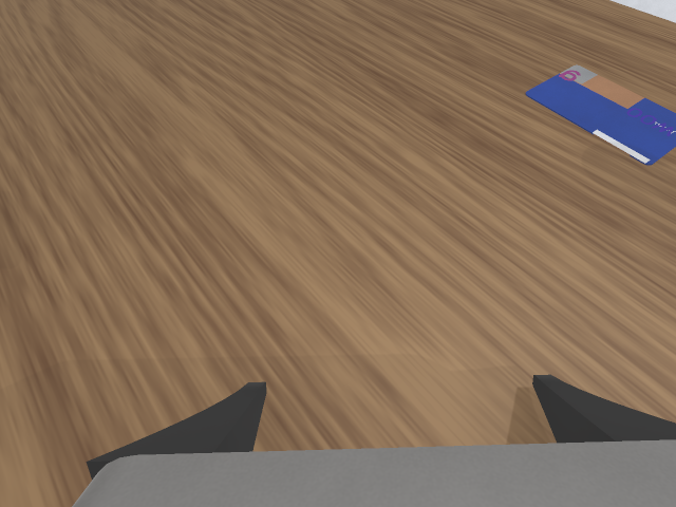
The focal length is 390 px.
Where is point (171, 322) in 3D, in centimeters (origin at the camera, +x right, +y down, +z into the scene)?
(-6.8, 2.9, 17.0)

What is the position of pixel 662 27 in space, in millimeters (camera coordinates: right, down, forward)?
(244, -170, 273)

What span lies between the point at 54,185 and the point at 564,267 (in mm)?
262

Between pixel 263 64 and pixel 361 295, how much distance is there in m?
0.20

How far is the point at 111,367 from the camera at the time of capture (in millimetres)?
161

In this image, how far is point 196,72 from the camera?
0.929ft

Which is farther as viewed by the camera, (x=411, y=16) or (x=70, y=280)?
(x=411, y=16)

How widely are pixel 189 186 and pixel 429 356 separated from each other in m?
0.15

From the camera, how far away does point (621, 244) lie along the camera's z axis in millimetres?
169

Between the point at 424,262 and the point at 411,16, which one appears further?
the point at 411,16

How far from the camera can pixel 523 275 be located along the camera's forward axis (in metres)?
0.17

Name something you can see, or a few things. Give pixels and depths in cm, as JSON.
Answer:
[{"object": "card", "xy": [614, 113], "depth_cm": 22.1}]

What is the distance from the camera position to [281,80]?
0.883 ft

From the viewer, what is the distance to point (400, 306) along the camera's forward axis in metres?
0.16

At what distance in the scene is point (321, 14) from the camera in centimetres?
32.2

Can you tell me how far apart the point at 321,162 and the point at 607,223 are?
148 mm

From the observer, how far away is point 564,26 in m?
0.28
